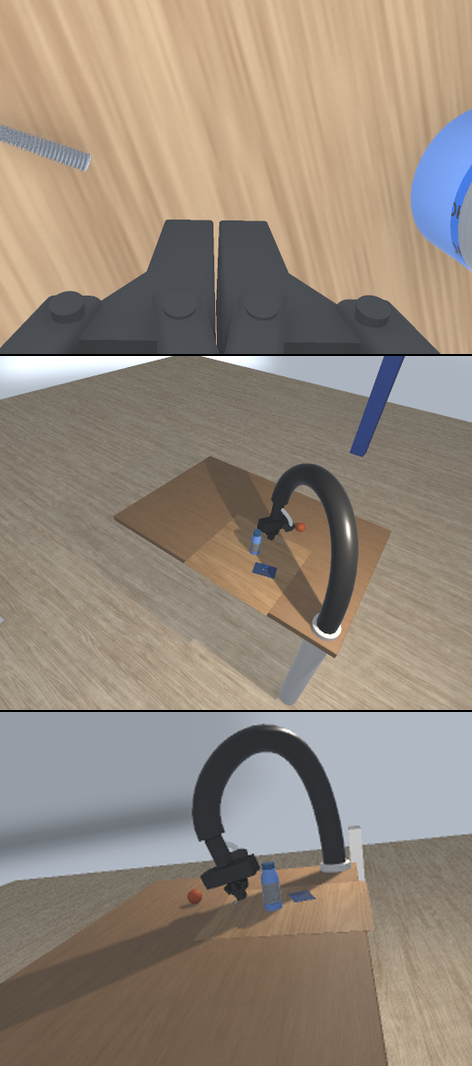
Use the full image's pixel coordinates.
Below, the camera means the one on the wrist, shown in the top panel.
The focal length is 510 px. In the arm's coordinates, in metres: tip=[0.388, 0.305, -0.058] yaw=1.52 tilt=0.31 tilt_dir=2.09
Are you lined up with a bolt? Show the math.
Bolt: at (48, 149)
Spot straight below the gripper: (186, 215)
Offset right in the image ≈ -0.029 m
Offset up in the image ≈ 0.019 m
Image right, in the arm's axes = (cos(yaw), sin(yaw)) = (cos(1.52), sin(1.52)) = (0.051, 0.999)
Image up, in the arm's axes = (-sin(yaw), cos(yaw)) = (-0.999, 0.051)
Move = offset right · image right + offset up · image up = -0.029 · (0.051, 0.999) + 0.019 · (-0.999, 0.051) = (-0.020, -0.028) m
Goal = tip + move = (0.388, 0.305) + (-0.020, -0.028) = (0.368, 0.277) m
Distance to move = √((-0.020)² + (-0.028)²) = 0.034 m
Lined up (within 0.02 m)? 0.034 ≥ 0.02, so no
